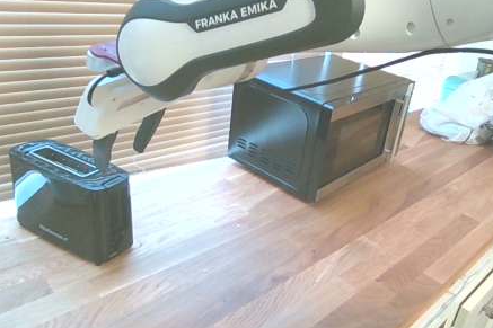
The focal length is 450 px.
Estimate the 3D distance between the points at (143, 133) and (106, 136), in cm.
11.0
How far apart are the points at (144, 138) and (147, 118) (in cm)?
3.5
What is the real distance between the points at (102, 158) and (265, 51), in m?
0.37
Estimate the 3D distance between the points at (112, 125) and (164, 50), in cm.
20.7
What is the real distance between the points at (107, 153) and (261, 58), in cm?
34.5
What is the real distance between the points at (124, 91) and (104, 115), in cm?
3.7
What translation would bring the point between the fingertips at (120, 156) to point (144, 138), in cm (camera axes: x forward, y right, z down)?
1.9, 3.2, -2.9
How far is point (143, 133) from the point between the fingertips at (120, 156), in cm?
5.0
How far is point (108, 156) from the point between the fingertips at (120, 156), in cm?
5.8
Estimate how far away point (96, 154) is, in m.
0.64
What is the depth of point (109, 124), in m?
0.57
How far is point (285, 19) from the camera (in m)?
0.37
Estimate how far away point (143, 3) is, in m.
0.43
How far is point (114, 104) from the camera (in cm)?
54.8
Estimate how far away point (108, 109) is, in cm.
54.5
